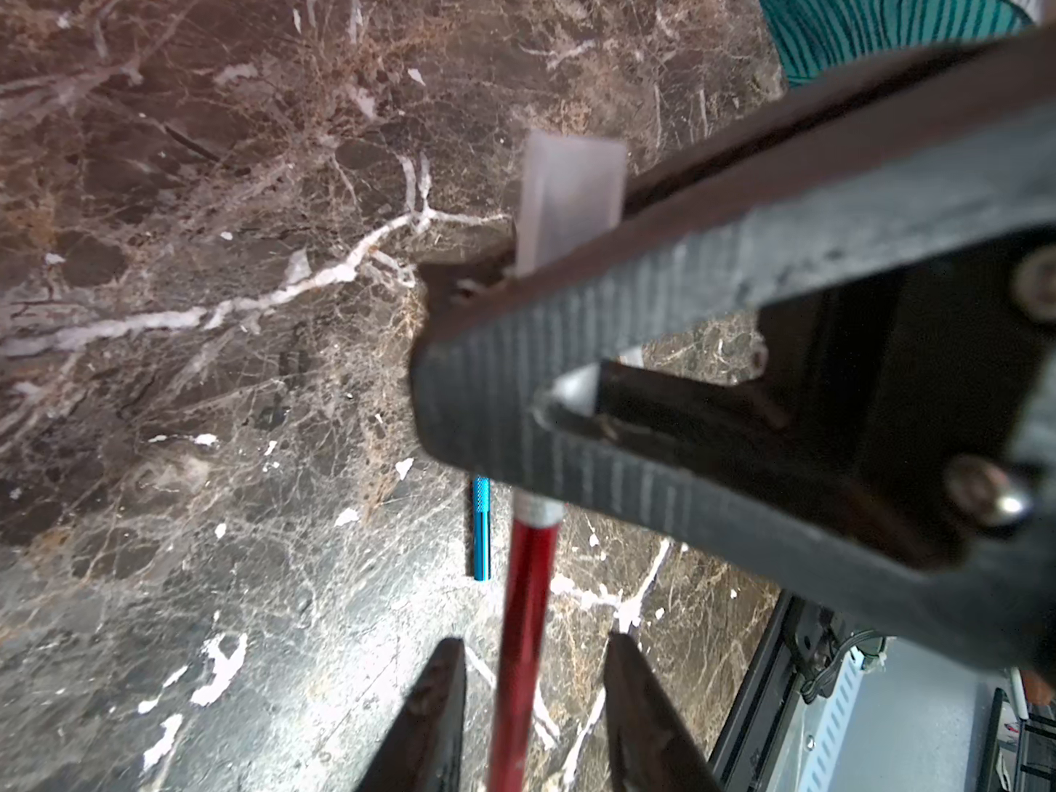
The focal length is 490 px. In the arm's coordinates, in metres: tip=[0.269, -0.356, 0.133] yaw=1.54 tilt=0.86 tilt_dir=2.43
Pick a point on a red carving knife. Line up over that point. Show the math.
Red carving knife: pixel (524, 602)
Spot straight below the gripper: (354, 567)
Error right in the picture ≈ -0.012 m (measured in the arm's xy plane; from this camera angle, the point appears right of the landing spot)
Error up in the picture ≈ 0.015 m (measured in the arm's xy plane; from this camera angle, the point appears below the landing spot)
Picture right, in the arm's axes = (cos(yaw), sin(yaw)) = (cos(1.54), sin(1.54)) = (0.031, 1.000)
Picture up, in the arm's axes = (-sin(yaw), cos(yaw)) = (-1.000, 0.031)
Move = error right × picture right + error up × picture up = -0.012 × (0.031, 1.000) + 0.015 × (-1.000, 0.031) = (-0.015, -0.012) m
New position = tip + move = (0.269, -0.356) + (-0.015, -0.012) = (0.254, -0.368) m
Length of the move = √((-0.015)² + (-0.012)²) = 0.019 m
Already lined up (within 0.02 m)? 0.019 < 0.02, so yes
